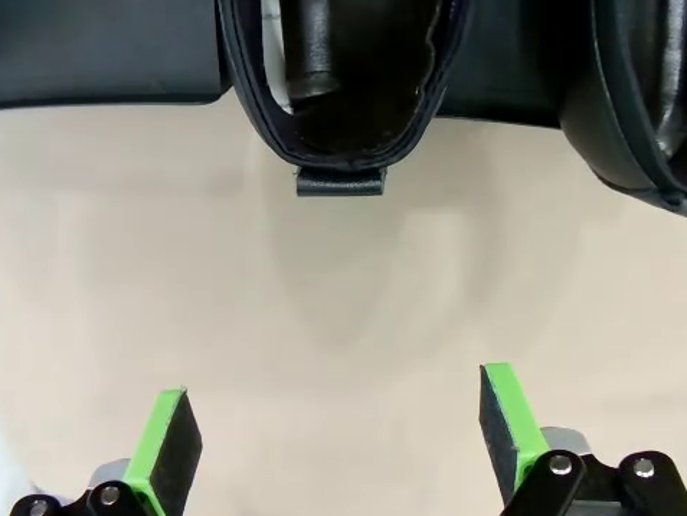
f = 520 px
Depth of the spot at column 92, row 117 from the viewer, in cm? 28.3 centimeters
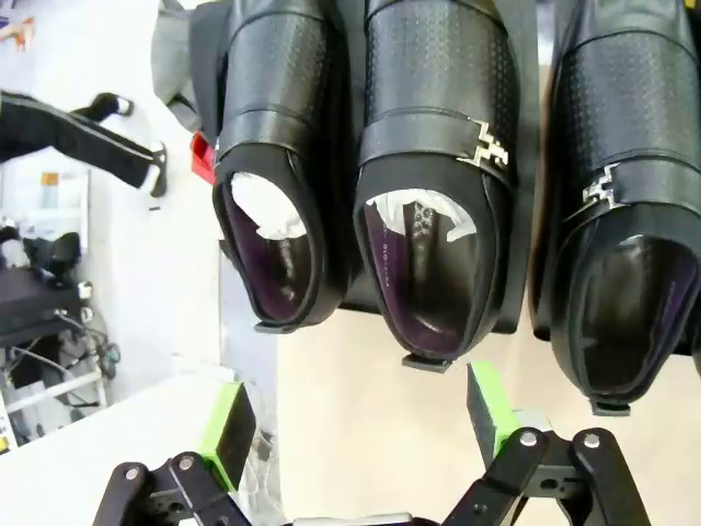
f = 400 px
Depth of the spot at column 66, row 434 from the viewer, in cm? 113.4 centimeters
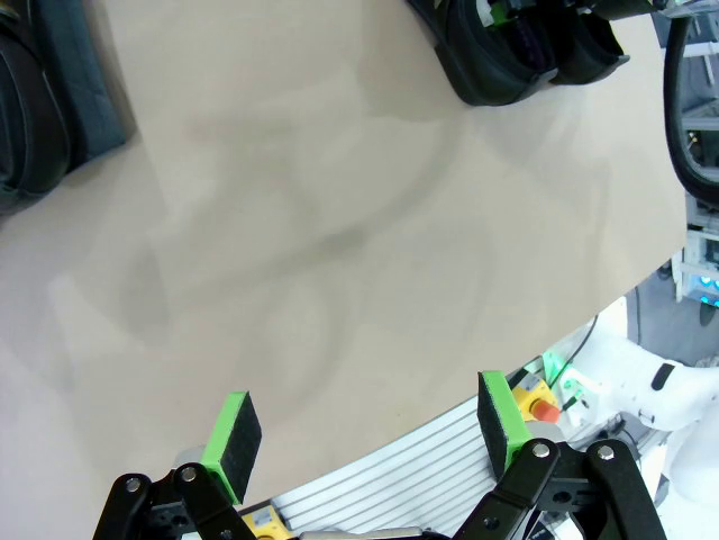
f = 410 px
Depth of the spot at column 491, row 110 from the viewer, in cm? 38.3 centimeters
